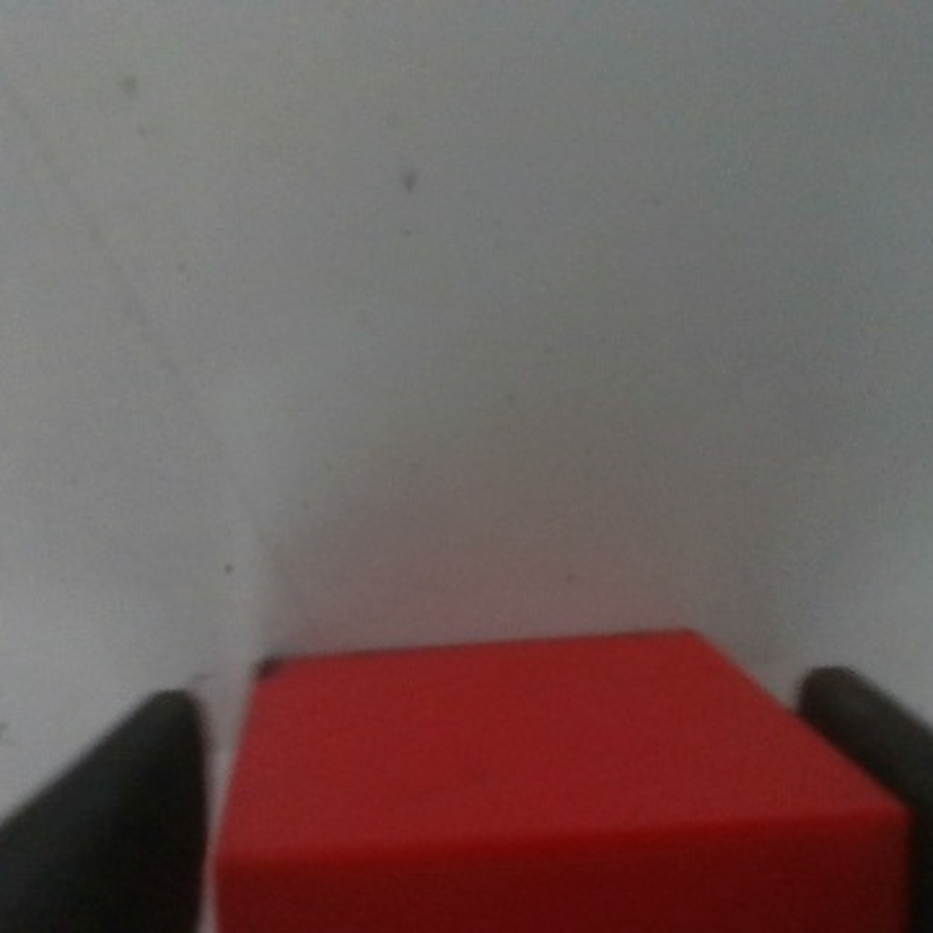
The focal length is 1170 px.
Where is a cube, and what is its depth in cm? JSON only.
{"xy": [558, 794], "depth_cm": 9.7}
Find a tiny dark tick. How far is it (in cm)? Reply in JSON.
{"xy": [229, 568], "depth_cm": 13.1}
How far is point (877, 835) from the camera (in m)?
0.095
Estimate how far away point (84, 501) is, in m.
0.128
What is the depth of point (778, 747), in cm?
11.0
